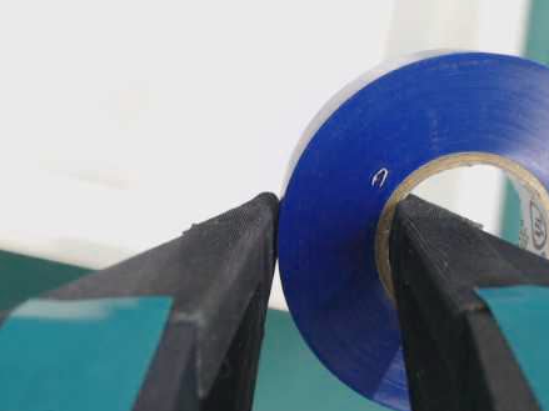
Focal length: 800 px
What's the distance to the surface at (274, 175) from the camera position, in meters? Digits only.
0.273

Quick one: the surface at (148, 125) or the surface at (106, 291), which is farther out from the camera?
surface at (148, 125)

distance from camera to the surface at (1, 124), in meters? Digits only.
0.279

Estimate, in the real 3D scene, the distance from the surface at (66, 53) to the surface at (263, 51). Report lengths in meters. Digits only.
0.069

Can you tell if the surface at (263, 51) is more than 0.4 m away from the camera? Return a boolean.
false

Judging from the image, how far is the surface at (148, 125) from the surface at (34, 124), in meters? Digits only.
0.040

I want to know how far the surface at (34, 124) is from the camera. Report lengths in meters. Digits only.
0.279

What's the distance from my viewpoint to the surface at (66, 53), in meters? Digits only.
0.282

